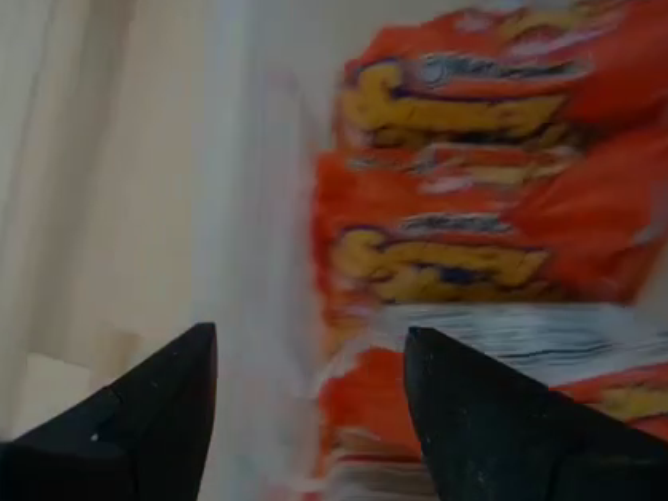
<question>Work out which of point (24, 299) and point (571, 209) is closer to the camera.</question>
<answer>Point (571, 209)</answer>
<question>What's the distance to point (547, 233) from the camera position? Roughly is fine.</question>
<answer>Approx. 0.18 m</answer>
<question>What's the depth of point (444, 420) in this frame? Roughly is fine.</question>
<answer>Approx. 0.09 m</answer>
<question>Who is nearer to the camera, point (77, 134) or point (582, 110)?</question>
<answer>Point (582, 110)</answer>
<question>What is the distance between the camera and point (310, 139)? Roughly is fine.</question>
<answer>Approx. 0.27 m</answer>
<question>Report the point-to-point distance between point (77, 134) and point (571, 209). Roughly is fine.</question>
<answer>Approx. 0.25 m</answer>
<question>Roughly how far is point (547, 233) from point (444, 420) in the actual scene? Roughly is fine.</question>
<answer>Approx. 0.11 m</answer>
